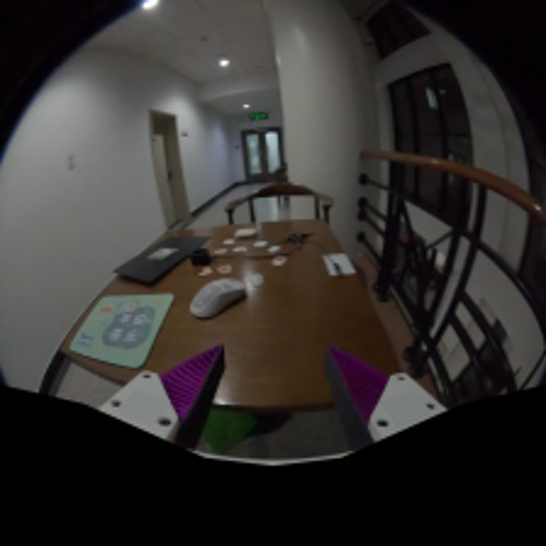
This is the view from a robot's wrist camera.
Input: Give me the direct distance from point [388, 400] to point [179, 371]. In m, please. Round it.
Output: about 0.10 metres
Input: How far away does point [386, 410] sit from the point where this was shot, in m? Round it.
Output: about 0.06 metres
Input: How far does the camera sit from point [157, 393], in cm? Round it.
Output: about 7 centimetres
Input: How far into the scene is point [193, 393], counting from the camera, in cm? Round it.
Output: about 8 centimetres
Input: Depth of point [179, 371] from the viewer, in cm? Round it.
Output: about 9 centimetres
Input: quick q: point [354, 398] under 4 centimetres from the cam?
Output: no
